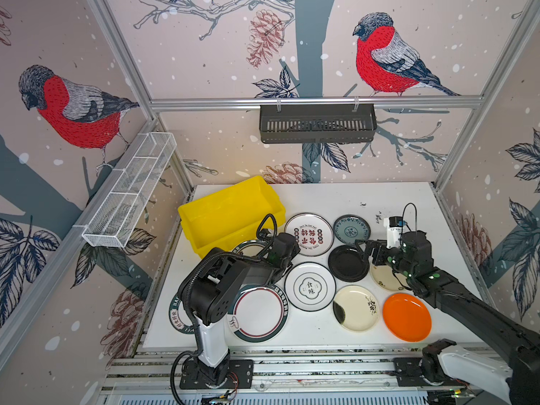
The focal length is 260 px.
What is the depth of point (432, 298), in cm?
59.4
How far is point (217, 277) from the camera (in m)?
0.56
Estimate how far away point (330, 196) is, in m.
1.23
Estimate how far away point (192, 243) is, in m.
0.94
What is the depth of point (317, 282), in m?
0.93
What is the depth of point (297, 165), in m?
1.23
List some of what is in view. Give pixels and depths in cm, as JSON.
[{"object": "black glossy plate", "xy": [344, 263], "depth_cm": 96.8}, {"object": "aluminium base rail", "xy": [139, 381], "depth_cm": 74.0}, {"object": "orange plate", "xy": [408, 317], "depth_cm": 83.9}, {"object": "cream plate black brushstroke", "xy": [356, 308], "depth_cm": 86.6}, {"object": "white wire mesh basket", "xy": [141, 168], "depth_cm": 87.3}, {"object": "white plate green clover motif", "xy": [309, 287], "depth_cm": 91.2}]
